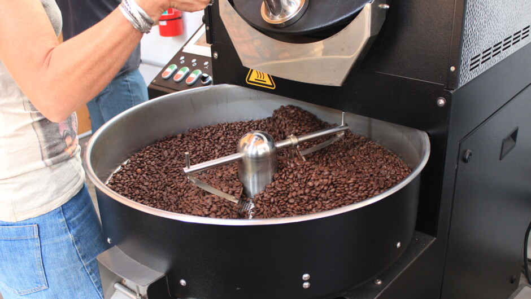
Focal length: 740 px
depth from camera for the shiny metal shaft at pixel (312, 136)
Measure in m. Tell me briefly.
Estimated at 1.44 meters.
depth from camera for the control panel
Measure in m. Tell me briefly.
Estimated at 1.88 meters.
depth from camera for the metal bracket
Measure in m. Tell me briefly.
Estimated at 1.21 meters.
